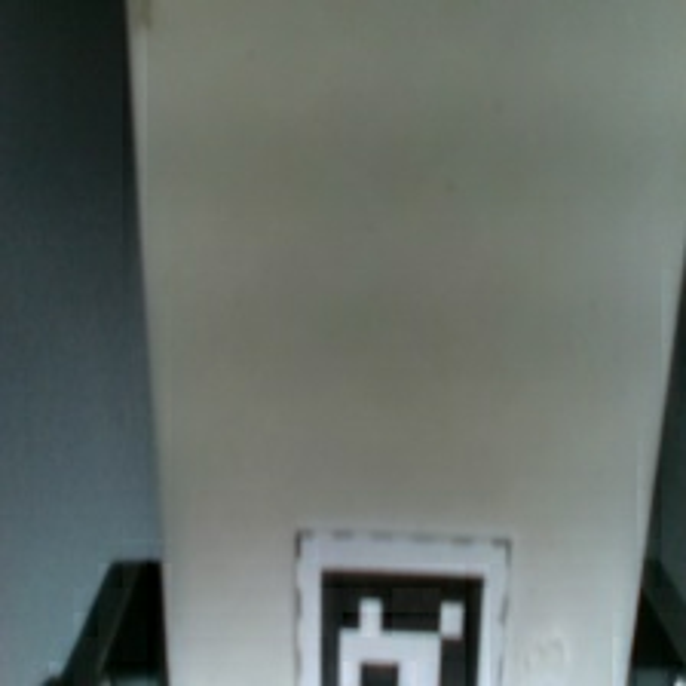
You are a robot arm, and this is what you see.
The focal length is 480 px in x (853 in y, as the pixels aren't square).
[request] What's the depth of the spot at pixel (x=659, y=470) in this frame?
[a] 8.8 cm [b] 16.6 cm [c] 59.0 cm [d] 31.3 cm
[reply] [a]
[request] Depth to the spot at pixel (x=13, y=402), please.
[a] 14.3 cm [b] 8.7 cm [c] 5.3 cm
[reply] [b]
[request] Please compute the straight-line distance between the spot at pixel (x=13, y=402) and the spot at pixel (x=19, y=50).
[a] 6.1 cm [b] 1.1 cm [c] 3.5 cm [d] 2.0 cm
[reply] [c]
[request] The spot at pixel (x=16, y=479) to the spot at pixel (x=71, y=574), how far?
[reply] 1.4 cm
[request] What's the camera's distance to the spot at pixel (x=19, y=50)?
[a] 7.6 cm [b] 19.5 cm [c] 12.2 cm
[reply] [a]
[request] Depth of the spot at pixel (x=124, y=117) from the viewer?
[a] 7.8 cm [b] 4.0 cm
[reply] [a]
